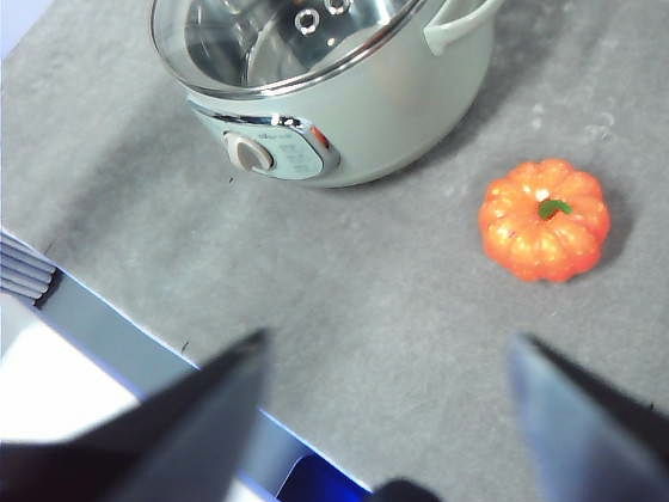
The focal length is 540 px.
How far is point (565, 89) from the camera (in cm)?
42.8
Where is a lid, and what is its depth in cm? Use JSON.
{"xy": [247, 24], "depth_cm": 48.5}
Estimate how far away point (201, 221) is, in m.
0.50
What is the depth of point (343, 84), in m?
0.34
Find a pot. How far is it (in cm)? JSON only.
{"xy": [327, 66], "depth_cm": 32.6}
